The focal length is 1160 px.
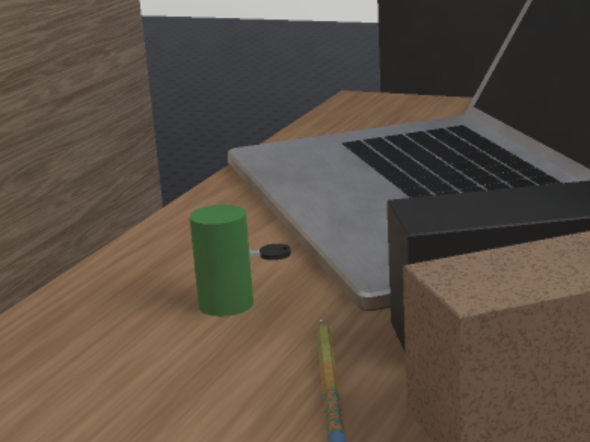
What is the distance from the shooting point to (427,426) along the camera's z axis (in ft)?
1.807

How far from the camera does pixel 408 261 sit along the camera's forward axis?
59.9cm

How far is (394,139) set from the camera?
38.31 inches

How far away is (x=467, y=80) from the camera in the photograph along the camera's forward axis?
1283mm

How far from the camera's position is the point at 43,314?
71.5 cm

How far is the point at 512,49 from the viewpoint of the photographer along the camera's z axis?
1008mm

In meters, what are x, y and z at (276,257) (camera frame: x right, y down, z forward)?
(-0.012, 0.024, 0.774)

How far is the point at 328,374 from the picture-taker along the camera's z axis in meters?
0.602

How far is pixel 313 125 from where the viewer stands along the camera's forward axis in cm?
107.4

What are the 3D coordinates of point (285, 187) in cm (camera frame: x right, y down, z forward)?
(-0.7, -2.5, 87.6)
